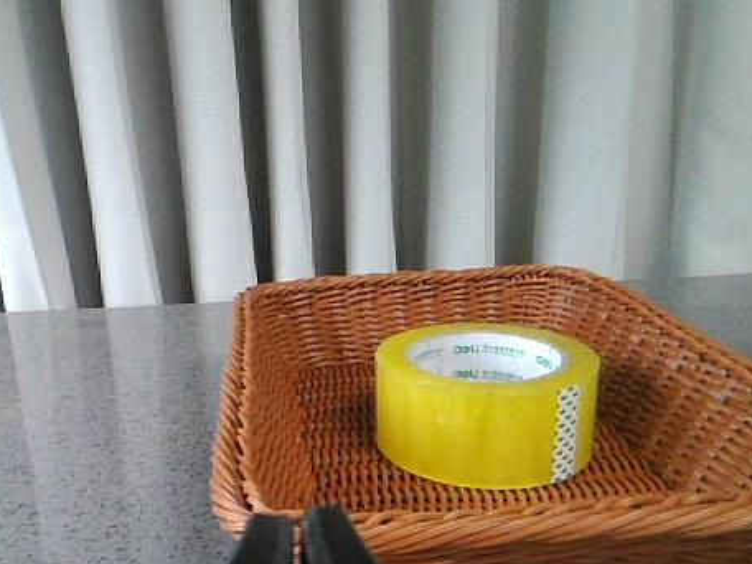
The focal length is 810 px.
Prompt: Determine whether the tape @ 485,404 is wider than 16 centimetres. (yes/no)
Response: No.

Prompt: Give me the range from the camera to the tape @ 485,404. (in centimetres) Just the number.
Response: 37.3

